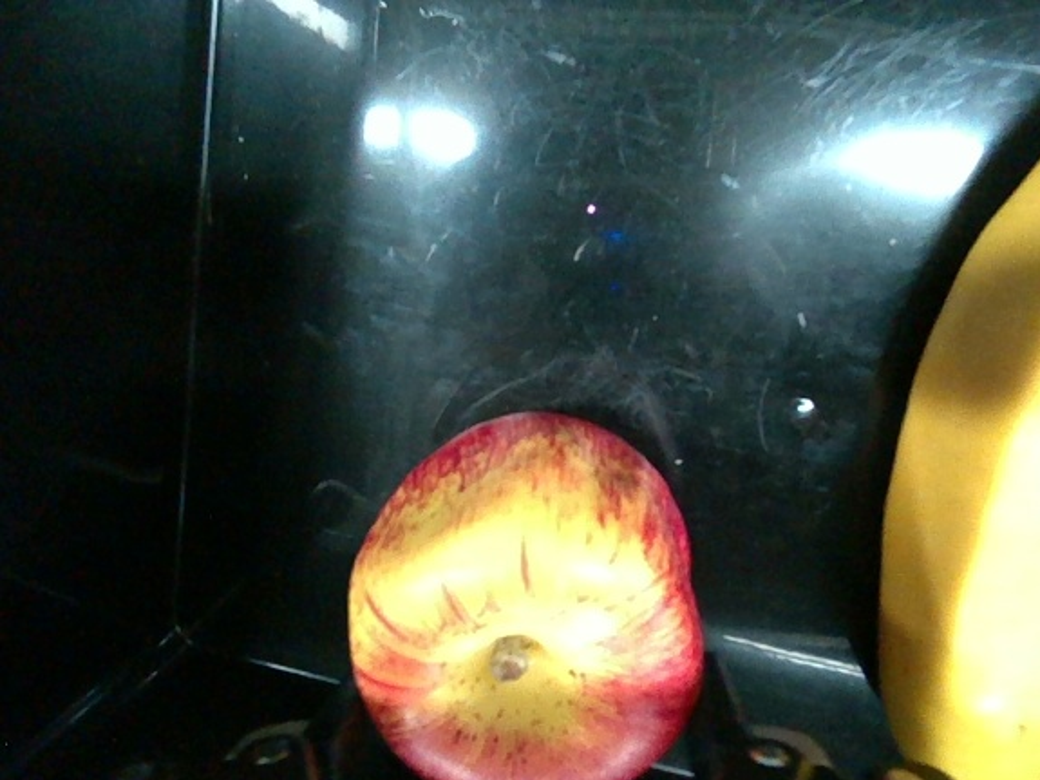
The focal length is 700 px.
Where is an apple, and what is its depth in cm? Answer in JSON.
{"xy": [529, 634], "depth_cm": 11.9}
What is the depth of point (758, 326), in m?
0.161
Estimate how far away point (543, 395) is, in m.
0.170
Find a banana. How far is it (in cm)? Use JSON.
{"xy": [1031, 417], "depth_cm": 12.3}
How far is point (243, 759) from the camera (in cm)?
11.2
